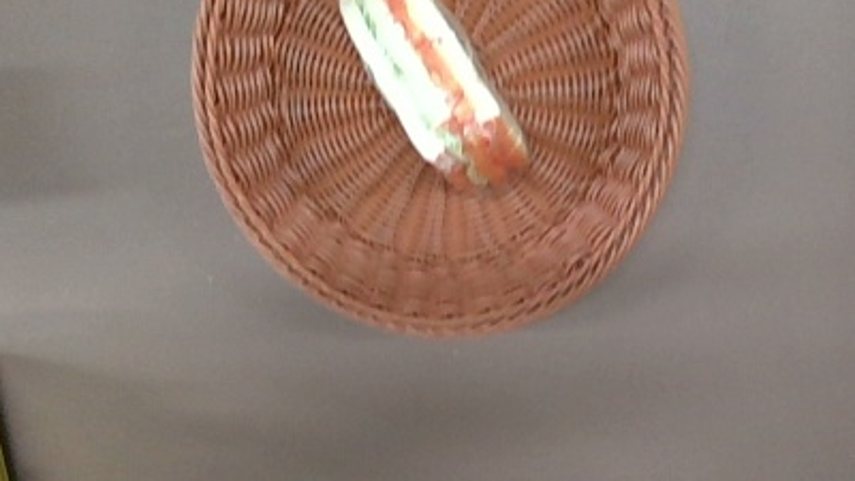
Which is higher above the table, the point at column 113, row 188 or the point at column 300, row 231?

The point at column 300, row 231 is higher.

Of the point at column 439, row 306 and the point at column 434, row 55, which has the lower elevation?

It's the point at column 439, row 306.

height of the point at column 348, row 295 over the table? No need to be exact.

Its height is 48 mm.

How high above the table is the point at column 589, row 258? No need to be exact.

Its height is 41 mm.

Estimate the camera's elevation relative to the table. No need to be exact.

It's 568 mm up.

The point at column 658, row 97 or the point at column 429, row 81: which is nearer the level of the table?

It's the point at column 658, row 97.

